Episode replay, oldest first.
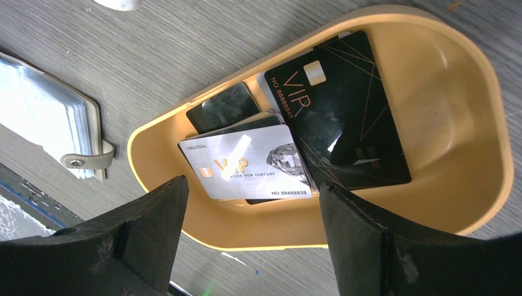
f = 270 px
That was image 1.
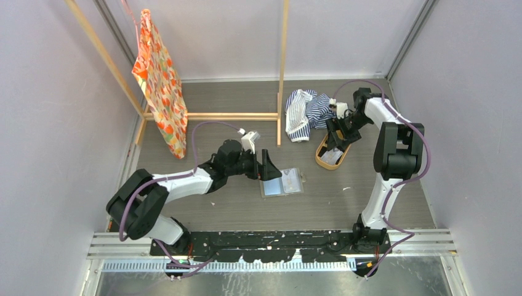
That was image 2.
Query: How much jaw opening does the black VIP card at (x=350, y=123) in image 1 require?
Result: Around 5.1 cm
